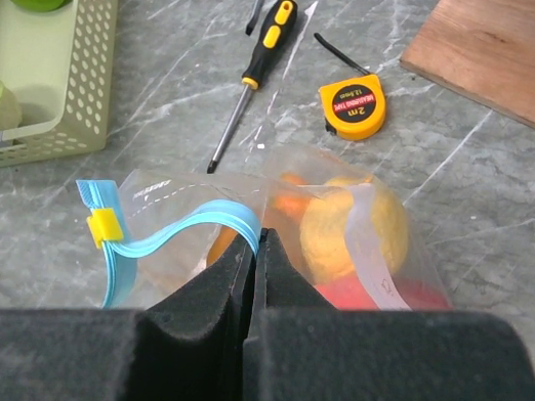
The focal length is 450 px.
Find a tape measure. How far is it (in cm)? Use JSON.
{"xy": [353, 97], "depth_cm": 40.7}
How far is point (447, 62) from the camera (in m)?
0.406
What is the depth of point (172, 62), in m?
0.497
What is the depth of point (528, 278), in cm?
34.4
